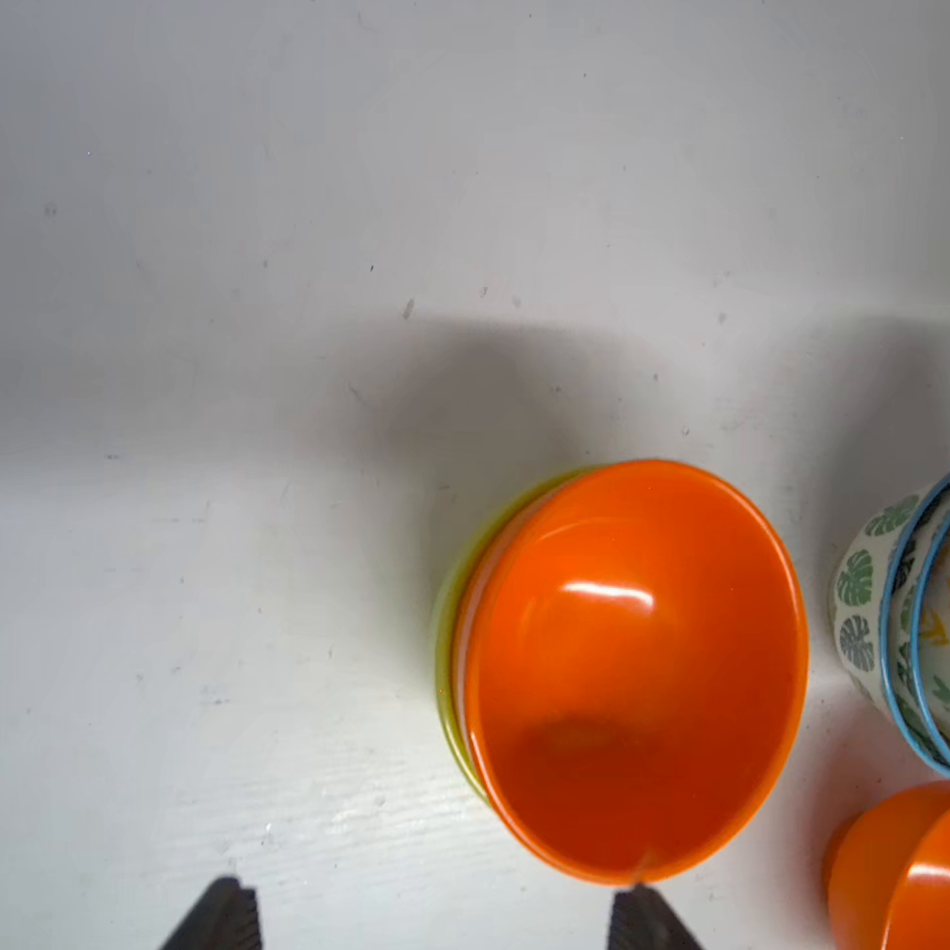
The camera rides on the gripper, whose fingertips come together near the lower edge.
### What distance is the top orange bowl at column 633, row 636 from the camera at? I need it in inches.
9.2 in

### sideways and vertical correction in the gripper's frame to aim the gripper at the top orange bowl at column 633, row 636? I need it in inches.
2.7 in right, 1.9 in down

